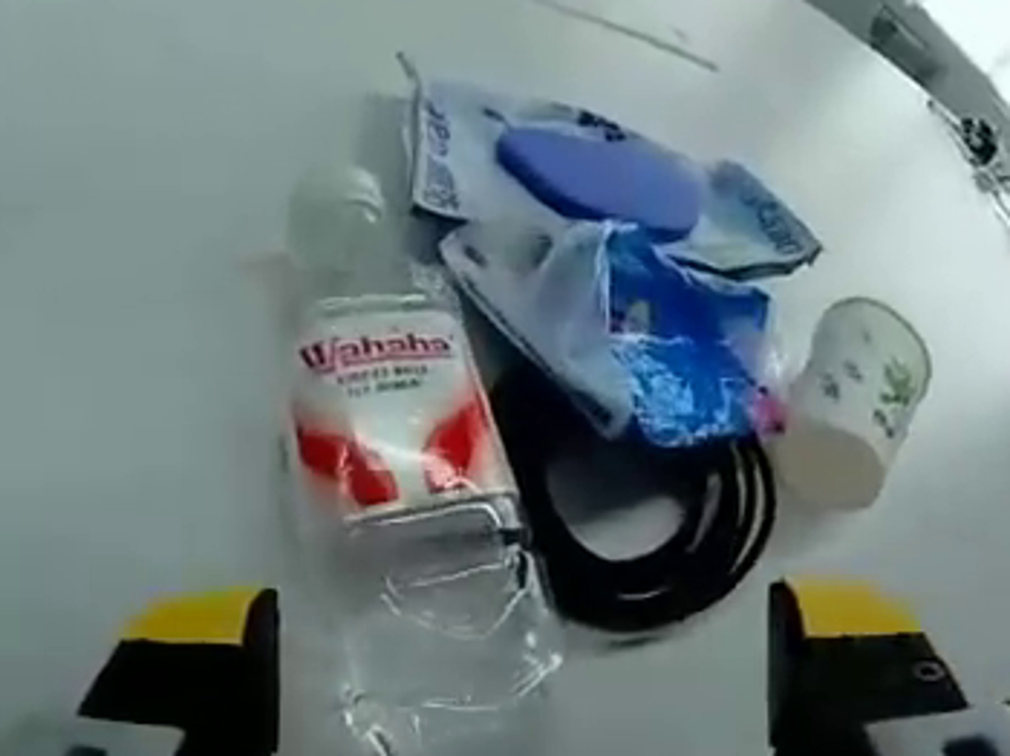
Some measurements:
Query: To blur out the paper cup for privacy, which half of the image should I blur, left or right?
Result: right
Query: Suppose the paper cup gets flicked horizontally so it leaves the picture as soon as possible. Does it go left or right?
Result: right
